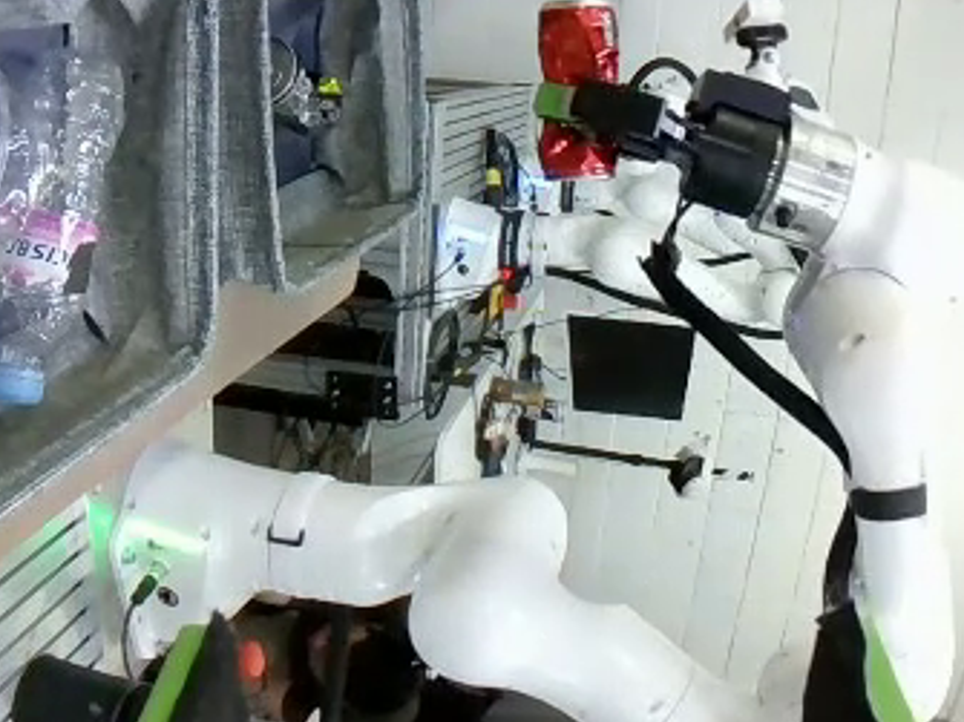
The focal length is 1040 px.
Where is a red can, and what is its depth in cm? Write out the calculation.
Pixel: (576, 24)
Opposite edges: (539, 41), (617, 41)
Size in the image = 617 − 539 = 78 px
Physical size ≈ 5.3 cm
Distance from the camera = focal length × physical size / size in the image = 1040 × 5.3 / 78 = 70.7 cm
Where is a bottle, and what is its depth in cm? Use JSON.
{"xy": [76, 93], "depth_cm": 50.0}
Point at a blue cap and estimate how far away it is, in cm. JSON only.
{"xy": [12, 384], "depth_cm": 46.6}
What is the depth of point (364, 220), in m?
0.855
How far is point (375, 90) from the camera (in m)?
0.850
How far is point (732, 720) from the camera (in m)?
0.846
